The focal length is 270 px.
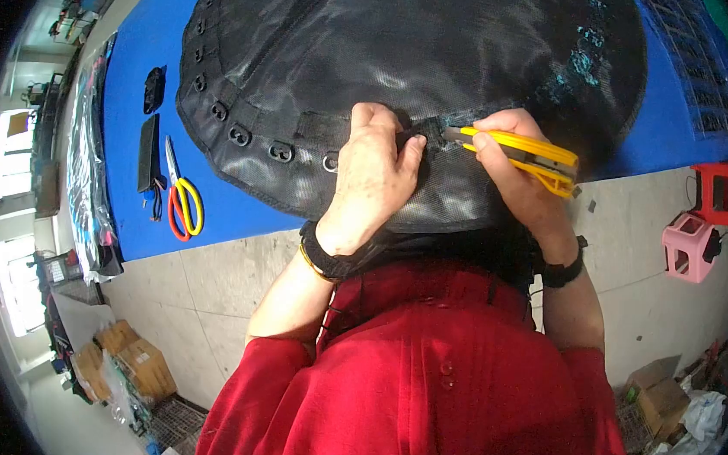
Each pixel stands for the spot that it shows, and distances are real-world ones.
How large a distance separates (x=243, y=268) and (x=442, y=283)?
122.8 cm

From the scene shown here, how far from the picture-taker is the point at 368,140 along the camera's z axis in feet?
0.784

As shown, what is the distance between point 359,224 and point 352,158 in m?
0.064

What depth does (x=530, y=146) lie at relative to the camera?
0.187 meters

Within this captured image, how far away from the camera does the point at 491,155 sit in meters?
0.218

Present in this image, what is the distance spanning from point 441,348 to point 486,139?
0.190 meters

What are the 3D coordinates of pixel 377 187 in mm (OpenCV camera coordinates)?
(13, -36, 241)

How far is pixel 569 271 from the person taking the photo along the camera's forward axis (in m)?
0.234

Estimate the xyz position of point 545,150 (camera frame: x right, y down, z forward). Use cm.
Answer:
(14.8, -6.3, 17.5)

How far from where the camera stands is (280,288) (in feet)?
0.958

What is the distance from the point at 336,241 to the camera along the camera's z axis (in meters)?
0.254

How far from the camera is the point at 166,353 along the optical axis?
5.854ft

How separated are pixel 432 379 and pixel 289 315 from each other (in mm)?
181

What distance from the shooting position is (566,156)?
0.161 m

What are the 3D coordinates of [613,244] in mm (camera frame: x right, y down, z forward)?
(1094, 86, 780)

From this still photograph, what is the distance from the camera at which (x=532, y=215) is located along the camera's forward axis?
218mm
